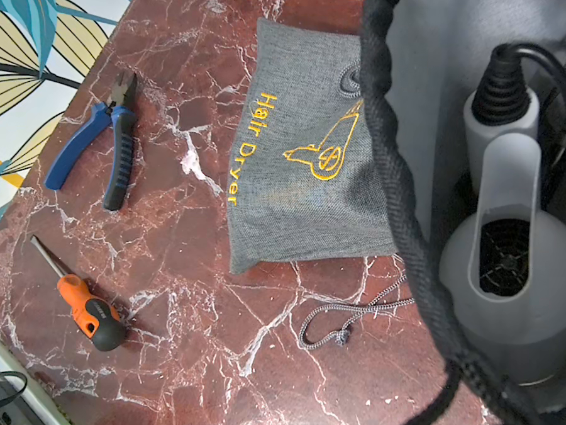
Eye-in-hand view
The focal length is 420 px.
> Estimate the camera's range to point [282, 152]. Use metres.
0.317 meters
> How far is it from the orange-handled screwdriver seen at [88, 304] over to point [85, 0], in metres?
0.401 meters
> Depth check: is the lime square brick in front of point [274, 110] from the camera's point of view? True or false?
No lime square brick in view
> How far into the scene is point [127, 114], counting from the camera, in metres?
0.504 meters
